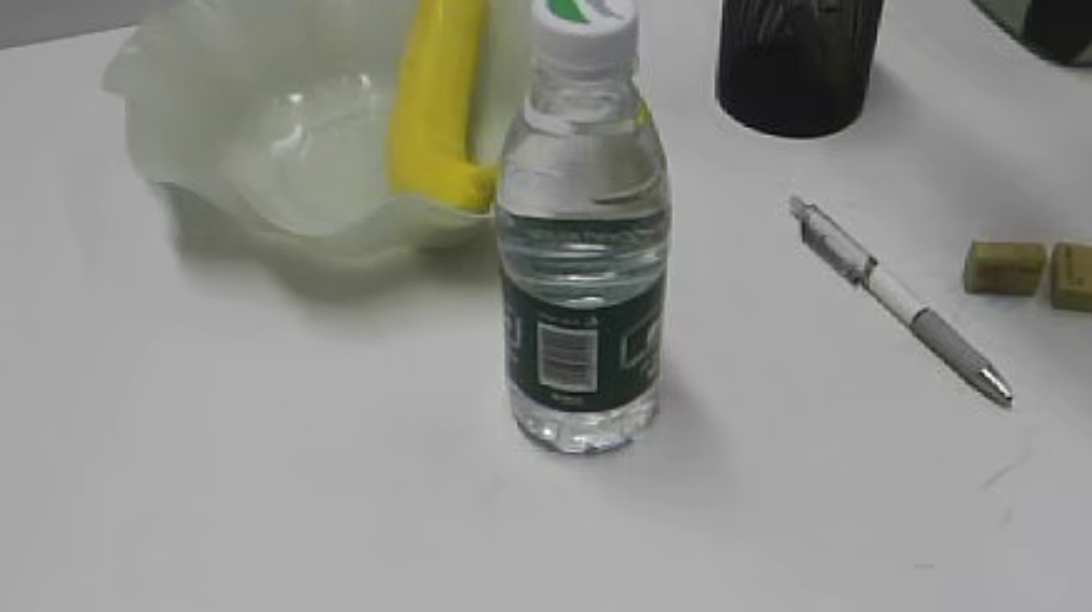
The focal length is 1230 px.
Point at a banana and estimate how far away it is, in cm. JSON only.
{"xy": [431, 118], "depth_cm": 54.3}
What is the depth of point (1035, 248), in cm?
53.7
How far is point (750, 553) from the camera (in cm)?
44.1
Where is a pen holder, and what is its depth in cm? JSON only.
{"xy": [803, 1], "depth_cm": 56.7}
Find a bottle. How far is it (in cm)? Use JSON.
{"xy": [580, 201], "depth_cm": 38.4}
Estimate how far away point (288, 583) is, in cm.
42.0
